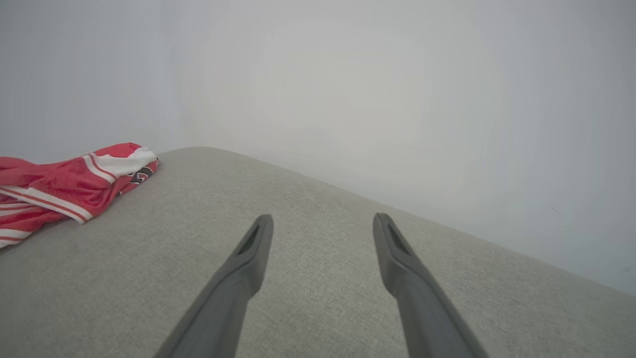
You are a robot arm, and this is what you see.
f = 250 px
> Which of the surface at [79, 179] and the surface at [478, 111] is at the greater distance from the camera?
the surface at [478, 111]
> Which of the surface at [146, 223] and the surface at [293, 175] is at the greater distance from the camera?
the surface at [293, 175]
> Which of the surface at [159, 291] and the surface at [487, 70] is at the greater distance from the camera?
the surface at [487, 70]
